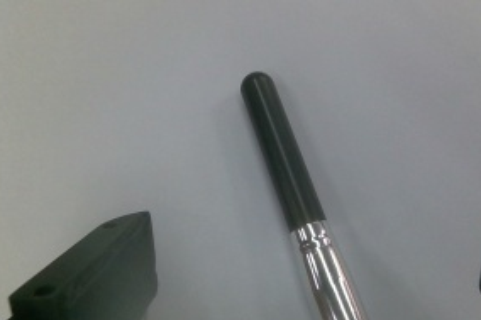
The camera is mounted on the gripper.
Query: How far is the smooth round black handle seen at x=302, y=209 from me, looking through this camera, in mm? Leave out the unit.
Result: 152
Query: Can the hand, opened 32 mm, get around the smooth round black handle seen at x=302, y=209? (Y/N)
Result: Y.
